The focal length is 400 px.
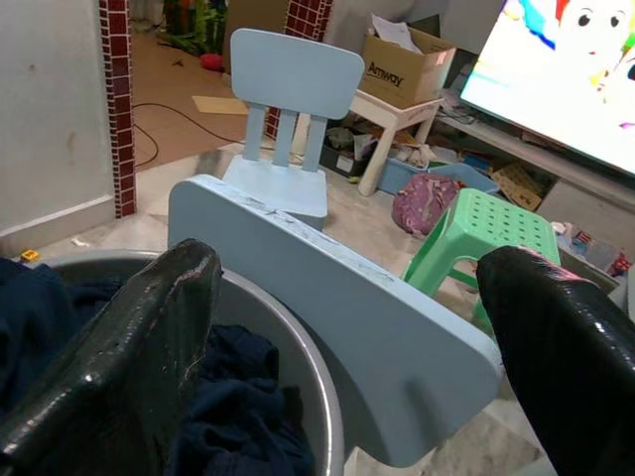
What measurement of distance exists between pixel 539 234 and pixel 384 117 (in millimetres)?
809

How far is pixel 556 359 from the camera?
72mm

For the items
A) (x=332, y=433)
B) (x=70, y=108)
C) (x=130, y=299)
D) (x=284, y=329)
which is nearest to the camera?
(x=130, y=299)

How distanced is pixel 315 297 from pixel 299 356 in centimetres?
6.0

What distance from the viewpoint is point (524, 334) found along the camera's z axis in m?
0.082

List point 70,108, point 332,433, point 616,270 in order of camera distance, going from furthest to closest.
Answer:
point 616,270
point 70,108
point 332,433

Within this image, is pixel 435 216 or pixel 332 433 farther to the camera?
pixel 435 216

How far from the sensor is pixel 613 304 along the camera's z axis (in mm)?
69

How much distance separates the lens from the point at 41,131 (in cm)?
98.1

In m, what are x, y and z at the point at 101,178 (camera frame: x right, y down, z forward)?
(-0.623, -0.161, 1.167)

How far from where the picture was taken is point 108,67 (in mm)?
1017

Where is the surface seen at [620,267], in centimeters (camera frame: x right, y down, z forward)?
(109.3, 12.1, 145.9)

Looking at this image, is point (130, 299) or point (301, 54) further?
point (301, 54)

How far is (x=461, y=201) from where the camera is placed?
103.1cm

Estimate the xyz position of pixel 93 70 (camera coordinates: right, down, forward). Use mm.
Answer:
(-559, -407, 1010)

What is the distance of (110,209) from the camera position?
121.6cm

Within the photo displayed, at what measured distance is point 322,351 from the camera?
402 millimetres

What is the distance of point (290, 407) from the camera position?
13.62 inches

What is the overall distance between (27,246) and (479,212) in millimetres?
1177

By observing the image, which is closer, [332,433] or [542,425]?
[542,425]

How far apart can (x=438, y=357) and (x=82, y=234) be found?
1.152 metres

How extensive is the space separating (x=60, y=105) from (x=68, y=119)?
1.59 inches

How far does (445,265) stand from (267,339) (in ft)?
2.256
